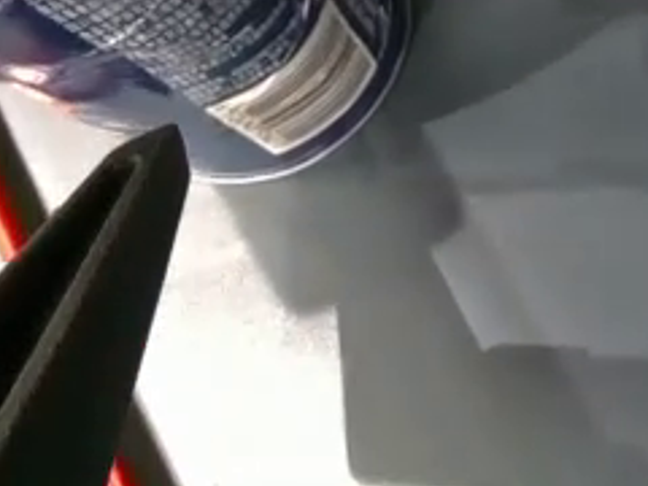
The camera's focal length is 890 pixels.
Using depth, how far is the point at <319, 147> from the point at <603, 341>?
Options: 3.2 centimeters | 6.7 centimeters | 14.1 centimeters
6.7 centimeters
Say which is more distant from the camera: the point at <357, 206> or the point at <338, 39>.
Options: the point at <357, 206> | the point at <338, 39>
the point at <357, 206>
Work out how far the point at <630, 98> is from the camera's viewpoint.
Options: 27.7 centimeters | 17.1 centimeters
17.1 centimeters
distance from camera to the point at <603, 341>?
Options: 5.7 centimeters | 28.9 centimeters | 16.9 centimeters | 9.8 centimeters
16.9 centimeters
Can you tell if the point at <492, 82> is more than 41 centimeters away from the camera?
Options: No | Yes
No
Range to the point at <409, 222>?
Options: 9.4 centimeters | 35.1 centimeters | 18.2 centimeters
18.2 centimeters
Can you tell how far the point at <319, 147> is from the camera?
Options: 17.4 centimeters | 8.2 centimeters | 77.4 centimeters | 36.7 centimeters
17.4 centimeters
